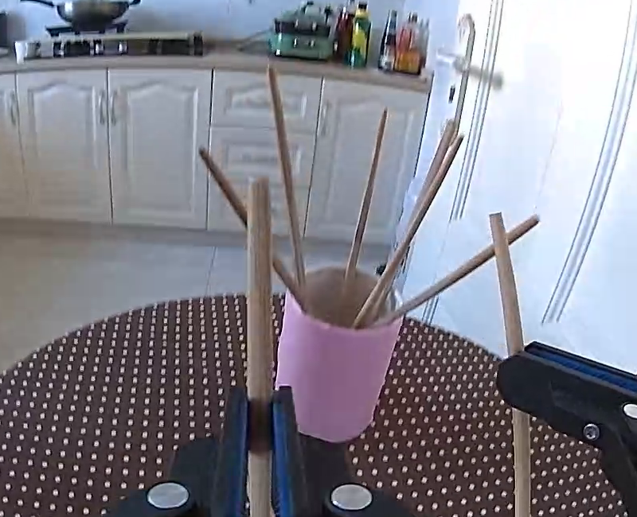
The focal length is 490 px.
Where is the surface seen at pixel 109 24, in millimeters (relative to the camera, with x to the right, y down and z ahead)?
(-823, -973, 1726)

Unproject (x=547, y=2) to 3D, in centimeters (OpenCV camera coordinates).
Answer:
(31.9, -34.6, 55.4)

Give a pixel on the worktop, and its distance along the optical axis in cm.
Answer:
[66,425], 30.5 cm

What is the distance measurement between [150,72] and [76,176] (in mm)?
518

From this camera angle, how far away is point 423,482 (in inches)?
12.53

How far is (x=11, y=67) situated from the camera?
1506 mm

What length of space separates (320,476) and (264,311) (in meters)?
0.059

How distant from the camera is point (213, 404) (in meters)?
0.353

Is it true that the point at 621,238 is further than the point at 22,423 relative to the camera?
Yes

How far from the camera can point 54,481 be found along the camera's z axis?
26.3 centimetres

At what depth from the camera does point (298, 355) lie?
0.306m

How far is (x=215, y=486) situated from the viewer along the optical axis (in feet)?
0.262

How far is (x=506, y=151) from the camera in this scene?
0.690m

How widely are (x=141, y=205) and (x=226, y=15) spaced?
91.1 centimetres

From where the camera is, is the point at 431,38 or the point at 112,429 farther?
the point at 431,38

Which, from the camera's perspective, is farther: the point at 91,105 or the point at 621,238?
the point at 91,105

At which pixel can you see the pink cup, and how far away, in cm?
(333,374), 30.0 cm

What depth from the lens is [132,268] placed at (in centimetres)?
169.9

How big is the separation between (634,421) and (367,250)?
1872 millimetres
